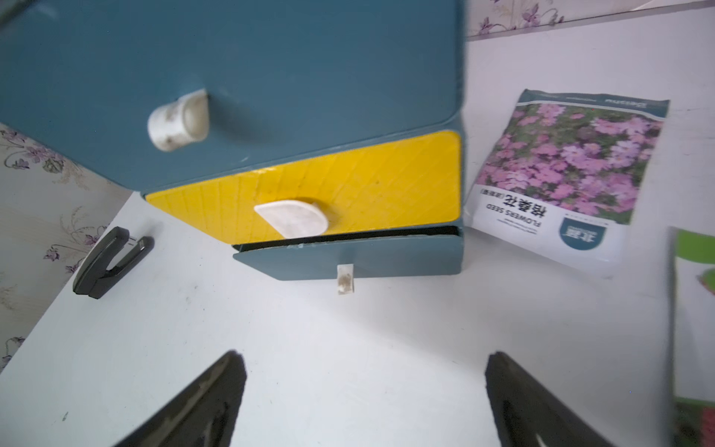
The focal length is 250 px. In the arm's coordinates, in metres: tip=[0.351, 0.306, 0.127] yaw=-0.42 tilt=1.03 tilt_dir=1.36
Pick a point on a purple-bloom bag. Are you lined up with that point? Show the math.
Purple-bloom bag: pixel (561, 166)
Spot straight below the gripper: (411, 373)
Offset right in the picture ≈ 0.147 m
Offset up in the picture ≈ 0.148 m
Picture right, in the arm's axes = (cos(yaw), sin(yaw)) = (cos(-0.42), sin(-0.42)) = (0.913, -0.408)
Picture up, in the arm's axes = (-sin(yaw), cos(yaw)) = (0.408, 0.913)
Move = offset right * picture right + offset up * picture up = 0.147 * (0.913, -0.408) + 0.148 * (0.408, 0.913) = (0.195, 0.075) m
New position = tip + move = (0.351, 0.306) + (0.195, 0.075) = (0.546, 0.381) m
Length of the move = sqrt(0.195^2 + 0.075^2) = 0.209 m
Lined up (within 0.02 m)? 0.209 >= 0.02, so no
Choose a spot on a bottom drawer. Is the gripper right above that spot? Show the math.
Bottom drawer: pixel (348, 255)
Spot straight below the gripper: (411, 373)
Offset right in the picture ≈ -0.031 m
Offset up in the picture ≈ 0.073 m
Picture right, in the arm's axes = (cos(yaw), sin(yaw)) = (cos(-0.42), sin(-0.42)) = (0.913, -0.408)
Picture up, in the arm's axes = (-sin(yaw), cos(yaw)) = (0.408, 0.913)
Move = offset right * picture right + offset up * picture up = -0.031 * (0.913, -0.408) + 0.073 * (0.408, 0.913) = (0.001, 0.079) m
New position = tip + move = (0.351, 0.306) + (0.001, 0.079) = (0.352, 0.385) m
Length of the move = sqrt(0.001^2 + 0.079^2) = 0.079 m
Lined up (within 0.02 m)? 0.079 >= 0.02, so no
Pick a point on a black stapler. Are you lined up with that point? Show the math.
Black stapler: pixel (105, 260)
Spot straight below the gripper: (411, 373)
Offset right in the picture ≈ -0.404 m
Offset up in the picture ≈ 0.126 m
Picture right, in the arm's axes = (cos(yaw), sin(yaw)) = (cos(-0.42), sin(-0.42)) = (0.913, -0.408)
Picture up, in the arm's axes = (-sin(yaw), cos(yaw)) = (0.408, 0.913)
Move = offset right * picture right + offset up * picture up = -0.404 * (0.913, -0.408) + 0.126 * (0.408, 0.913) = (-0.317, 0.280) m
New position = tip + move = (0.351, 0.306) + (-0.317, 0.280) = (0.034, 0.586) m
Length of the move = sqrt((-0.317)^2 + 0.280^2) = 0.423 m
Lined up (within 0.02 m)? 0.423 >= 0.02, so no
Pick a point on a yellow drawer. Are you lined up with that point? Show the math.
Yellow drawer: pixel (329, 185)
Spot straight below the gripper: (411, 373)
Offset right in the picture ≈ -0.012 m
Offset up in the picture ≈ 0.073 m
Picture right, in the arm's axes = (cos(yaw), sin(yaw)) = (cos(-0.42), sin(-0.42)) = (0.913, -0.408)
Picture up, in the arm's axes = (-sin(yaw), cos(yaw)) = (0.408, 0.913)
Move = offset right * picture right + offset up * picture up = -0.012 * (0.913, -0.408) + 0.073 * (0.408, 0.913) = (0.019, 0.072) m
New position = tip + move = (0.351, 0.306) + (0.019, 0.072) = (0.370, 0.378) m
Length of the move = sqrt(0.019^2 + 0.072^2) = 0.074 m
Lined up (within 0.02 m)? 0.074 >= 0.02, so no
